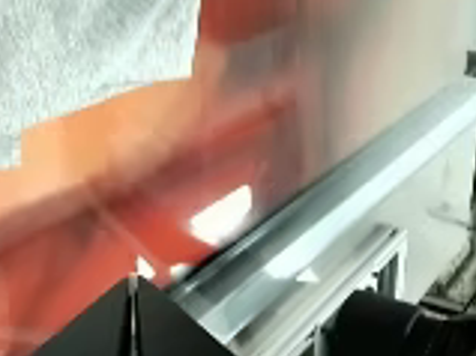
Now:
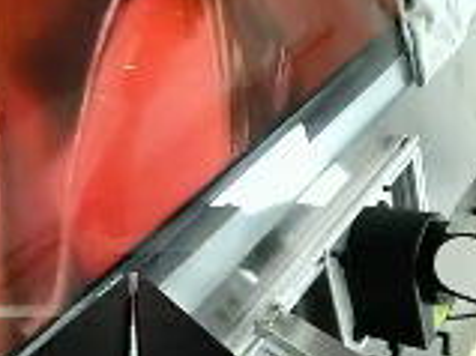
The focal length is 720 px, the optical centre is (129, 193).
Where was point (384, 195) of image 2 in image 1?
[372, 282]
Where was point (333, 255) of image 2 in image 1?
[322, 332]
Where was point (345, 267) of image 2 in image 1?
[331, 345]
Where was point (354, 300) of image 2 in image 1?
out of view
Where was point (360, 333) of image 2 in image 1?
out of view
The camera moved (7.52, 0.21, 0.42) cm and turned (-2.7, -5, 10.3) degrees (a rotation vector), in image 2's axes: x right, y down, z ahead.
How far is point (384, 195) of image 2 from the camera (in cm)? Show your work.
In image 1: (372, 282)
Lens distortion: small
Corrected for the turn = (372, 282) rotated by (2.7, 5, -10.3) degrees = (453, 198)
Parallax in x = 453 − 384 = 69 px
Pixels from centre = 453 − 129 = 324 px
Depth = (focal length × move right − pixels from centre × move ahead) / parallax = (720 × 7.52 − 324 × 0.42) / 69 = (5414.4 − 136.08) / 69 = 5278.32 / 69 = 76.5 cm
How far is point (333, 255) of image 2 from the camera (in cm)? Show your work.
In image 1: (322, 332)
Lens distortion: small
Corrected for the turn = (322, 332) rotated by (2.7, 5, -10.3) degrees = (409, 258)
Parallax in x = 409 − 333 = 76 px
Pixels from centre = 409 − 129 = 280 px
Depth = (focal length × move right − pixels from centre × move ahead) / parallax = (720 × 7.52 − 280 × 0.42) / 76 = (5414.4 − 117.6) / 76 = 5296.8 / 76 = 69.7 cm
